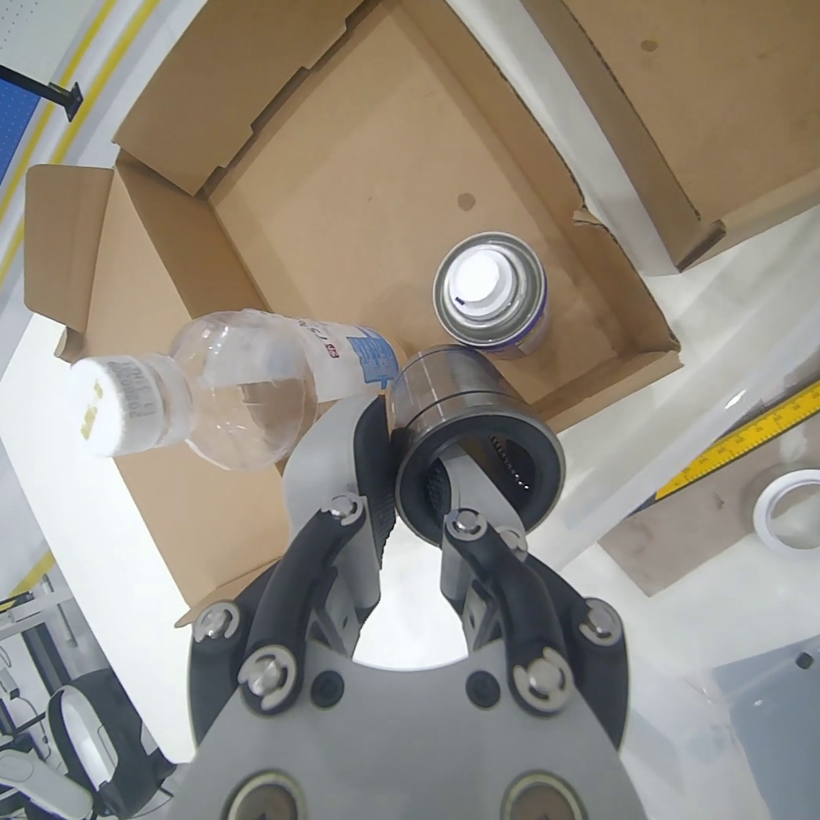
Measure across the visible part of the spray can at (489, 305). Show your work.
True size ≈ 4.6 cm
Opposite edges: (488, 352), (492, 232)
Size in pixels = √((492 − 488)² + (352 − 232)²) = 120 px
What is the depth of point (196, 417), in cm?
13.4
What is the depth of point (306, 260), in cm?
27.5
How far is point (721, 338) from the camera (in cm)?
19.1
